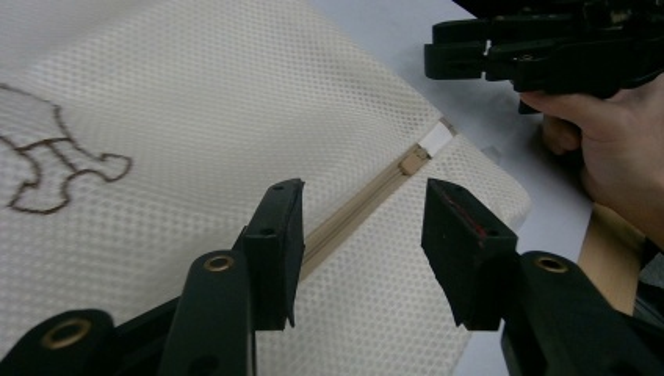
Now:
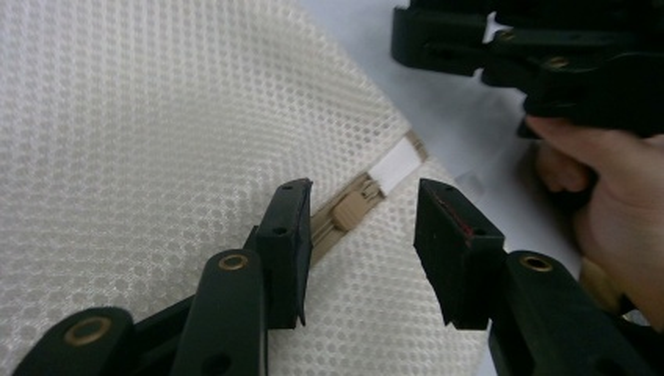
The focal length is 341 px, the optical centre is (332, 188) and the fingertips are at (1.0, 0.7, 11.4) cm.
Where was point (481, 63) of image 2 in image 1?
[483, 67]
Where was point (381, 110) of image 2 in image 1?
[422, 106]
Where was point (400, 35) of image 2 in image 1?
[429, 60]
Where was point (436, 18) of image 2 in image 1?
[451, 46]
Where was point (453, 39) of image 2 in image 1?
[463, 57]
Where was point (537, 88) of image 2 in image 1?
[519, 75]
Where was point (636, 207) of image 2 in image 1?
[609, 142]
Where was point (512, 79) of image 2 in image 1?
[504, 73]
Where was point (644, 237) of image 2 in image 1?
[621, 163]
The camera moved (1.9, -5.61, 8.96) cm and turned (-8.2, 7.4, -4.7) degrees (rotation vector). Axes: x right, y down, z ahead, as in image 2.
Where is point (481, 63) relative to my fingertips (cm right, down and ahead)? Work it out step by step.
Same point in image 1: (483, 67)
Lens distortion: small
Without the rotation = (483, 67) rotated by (8.2, -7.4, 4.7) degrees = (451, 28)
Disparity in y = 28 - 63 = -35 px
Pixels from centre = 28 - 188 = -160 px
Depth = (focal length × move down - pixels from centre × move ahead) / disparity = (341 × (-5.61) - (-160) × 8.96) / (-35) = (-1913.01 - (-1433.6)) / (-35) = -479.41 / (-35) = 13.7 cm
Right of the camera = (x - centre x) × depth / focal length = (481 - 332) × 13.7 / 341 = 6.0 cm
Down from the camera = (y - centre y) × depth / focal length = (63 - 188) × 13.7 / 341 = -5.0 cm
Offset = (right, down, depth) - fingertips = (6.0, -5.0, 13.7) - (1.0, 0.7, 11.4) = (5.0, -5.7, 2.3) cm
Between the fingers? no
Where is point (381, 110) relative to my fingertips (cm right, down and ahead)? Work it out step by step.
Same point in image 1: (422, 106)
Lens distortion: small
Without the rotation = (422, 106) rotated by (8.2, -7.4, 4.7) degrees = (388, 61)
Disparity in y = 61 - 110 = -49 px
Pixels from centre = 61 - 188 = -127 px
Depth = (focal length × move down - pixels from centre × move ahead) / disparity = (341 × (-5.61) - (-127) × 8.96) / (-49) = (-1913.01 - (-1137.92)) / (-49) = -775.09 / (-49) = 15.8 cm
Right of the camera = (x - centre x) × depth / focal length = (381 - 332) × 15.8 / 341 = 2.3 cm
Down from the camera = (y - centre y) × depth / focal length = (110 - 188) × 15.8 / 341 = -3.6 cm
Offset = (right, down, depth) - fingertips = (2.3, -3.6, 15.8) - (1.0, 0.7, 11.4) = (1.3, -4.3, 4.4) cm
Between the fingers? no
